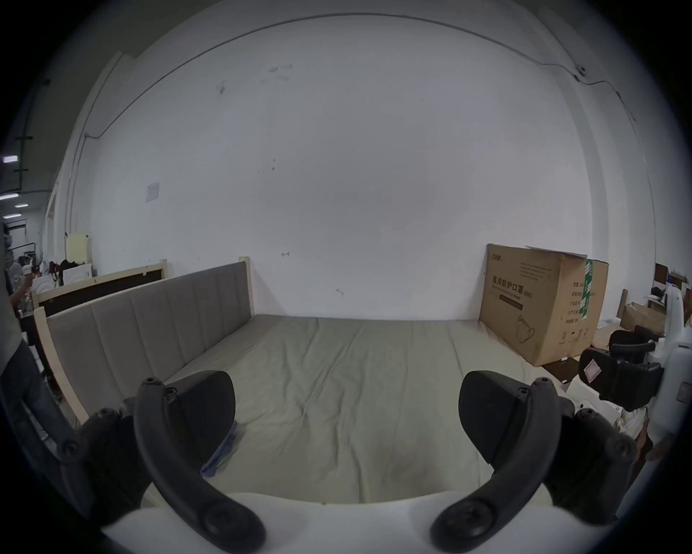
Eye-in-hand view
The camera is separated from the point at (358, 416) by 19.2 inches.
In terms of distance to the camera, between the point at (323, 256) and the point at (331, 334) the larger belongs to the point at (323, 256).
The distance from the camera to the point at (383, 204) comes out to 43.4 inches.
The camera sees the point at (456, 242) at a depth of 43.4 inches.
